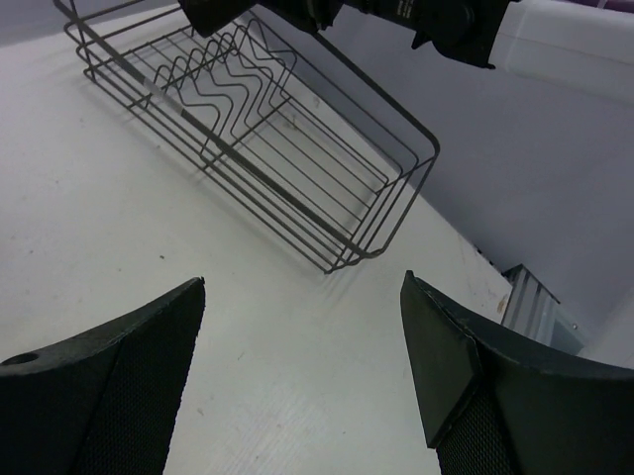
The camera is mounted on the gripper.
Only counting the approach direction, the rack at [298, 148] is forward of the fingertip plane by 38.6 cm.
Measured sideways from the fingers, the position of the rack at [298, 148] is 2.4 cm left.
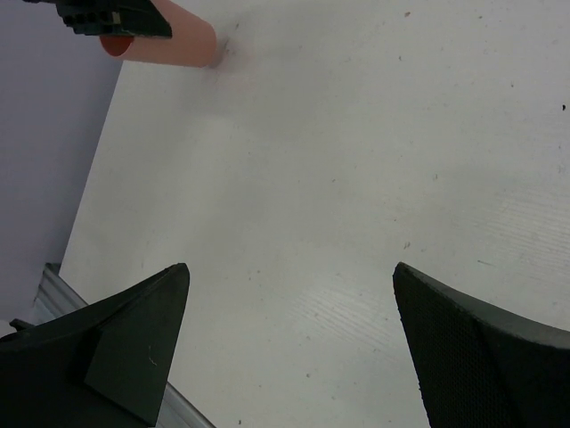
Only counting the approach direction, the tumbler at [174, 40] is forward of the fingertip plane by 35.5 cm.
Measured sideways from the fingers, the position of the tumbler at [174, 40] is 14.3 cm left.
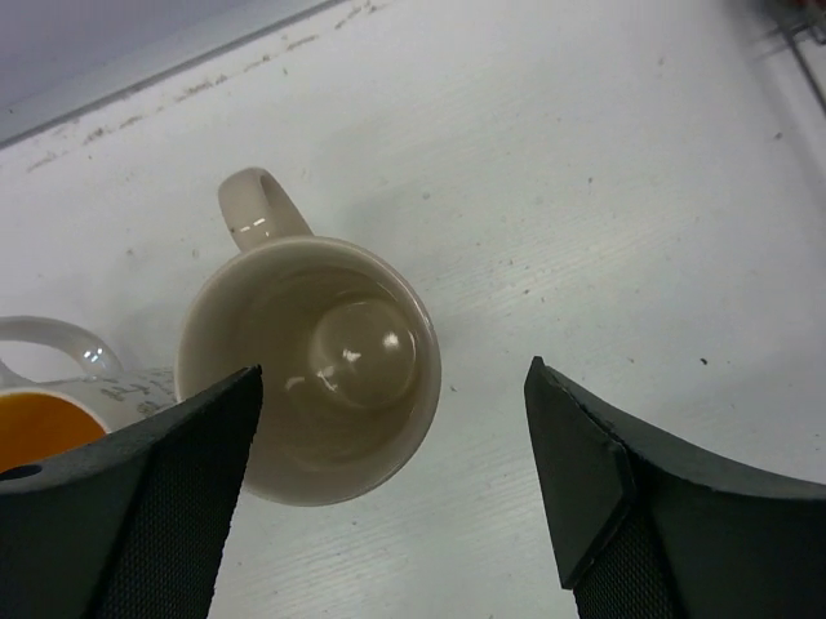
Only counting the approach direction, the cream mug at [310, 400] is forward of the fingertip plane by 6.7 cm.
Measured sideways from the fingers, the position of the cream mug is 5.2 cm left.
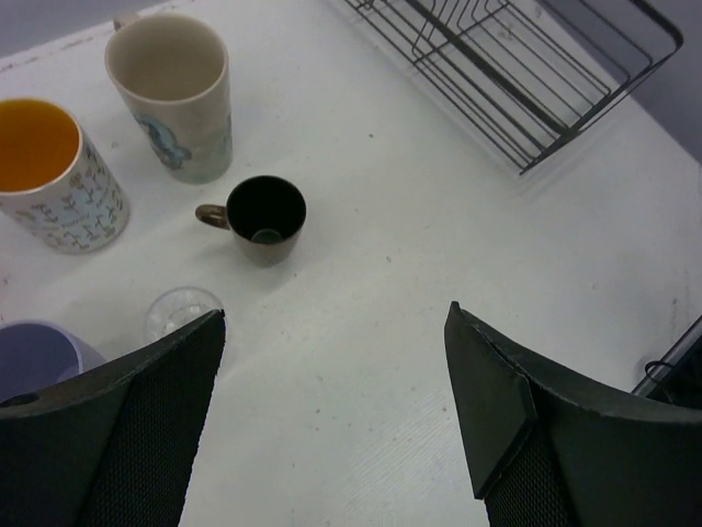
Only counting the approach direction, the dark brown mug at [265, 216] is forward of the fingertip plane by 23.8 cm.
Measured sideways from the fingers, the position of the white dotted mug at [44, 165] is 25.7 cm left.
